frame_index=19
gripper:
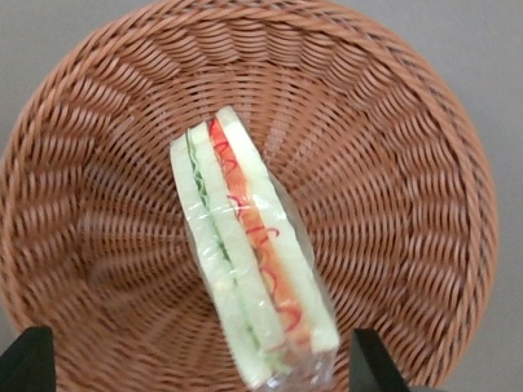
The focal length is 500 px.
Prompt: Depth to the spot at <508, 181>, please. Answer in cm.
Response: About 34.4 cm.

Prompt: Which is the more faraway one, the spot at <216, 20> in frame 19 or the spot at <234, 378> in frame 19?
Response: The spot at <234, 378> in frame 19 is the farther one.

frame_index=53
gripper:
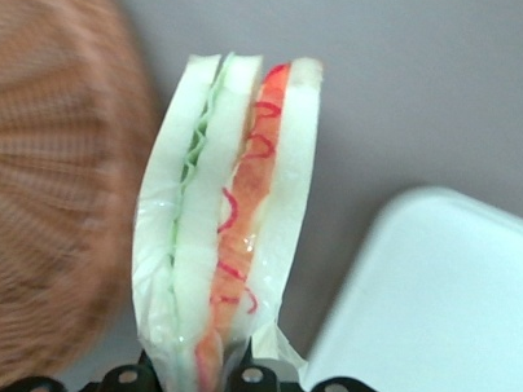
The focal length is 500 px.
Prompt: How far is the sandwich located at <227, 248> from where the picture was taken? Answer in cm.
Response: Its depth is about 13.3 cm.

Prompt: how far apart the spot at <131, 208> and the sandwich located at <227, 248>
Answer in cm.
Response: Close to 12.0 cm.

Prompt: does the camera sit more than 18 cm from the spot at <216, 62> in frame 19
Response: Yes.

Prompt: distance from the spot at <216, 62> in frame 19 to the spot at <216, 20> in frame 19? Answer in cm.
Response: ~4.5 cm

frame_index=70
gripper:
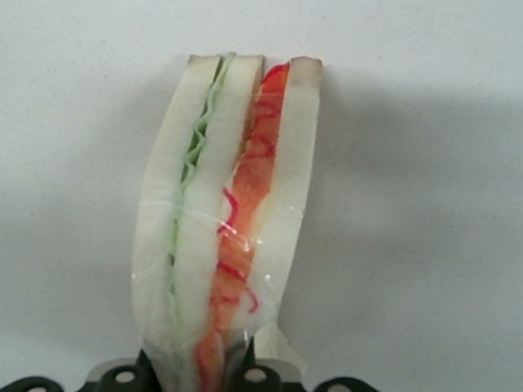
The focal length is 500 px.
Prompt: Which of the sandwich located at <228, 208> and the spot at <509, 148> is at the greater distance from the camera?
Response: Farther: the spot at <509, 148>

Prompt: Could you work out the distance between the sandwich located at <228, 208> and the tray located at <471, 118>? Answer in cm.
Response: They're about 11.0 cm apart.

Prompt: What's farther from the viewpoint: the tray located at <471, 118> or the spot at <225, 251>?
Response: It would be the tray located at <471, 118>.

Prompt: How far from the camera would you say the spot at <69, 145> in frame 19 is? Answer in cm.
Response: I'd say 30.1 cm.

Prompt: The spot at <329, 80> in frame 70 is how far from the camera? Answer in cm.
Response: It's about 18.9 cm away.

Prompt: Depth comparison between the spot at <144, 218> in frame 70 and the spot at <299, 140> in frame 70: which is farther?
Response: The spot at <299, 140> in frame 70 is farther.

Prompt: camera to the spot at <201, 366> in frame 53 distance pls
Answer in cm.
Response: Roughly 12.0 cm from the viewpoint.

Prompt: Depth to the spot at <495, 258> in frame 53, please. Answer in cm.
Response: Looks like 30.6 cm.

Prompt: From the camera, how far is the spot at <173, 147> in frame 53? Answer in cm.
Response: Around 14.9 cm.

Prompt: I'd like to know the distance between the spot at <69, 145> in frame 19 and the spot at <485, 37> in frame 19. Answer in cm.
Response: I'd say 27.2 cm.

